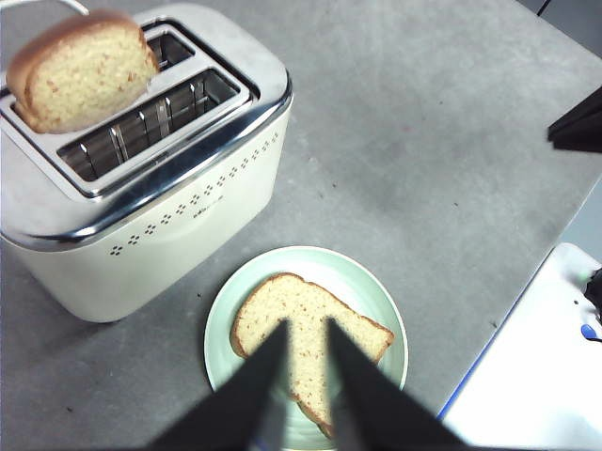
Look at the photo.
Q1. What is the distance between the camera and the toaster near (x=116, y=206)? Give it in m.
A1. The toaster near (x=116, y=206) sits about 0.278 meters away.

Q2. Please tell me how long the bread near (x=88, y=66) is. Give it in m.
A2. 0.103 meters, roughly.

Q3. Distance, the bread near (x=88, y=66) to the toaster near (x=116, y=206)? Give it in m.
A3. Roughly 0.109 meters in a straight line.

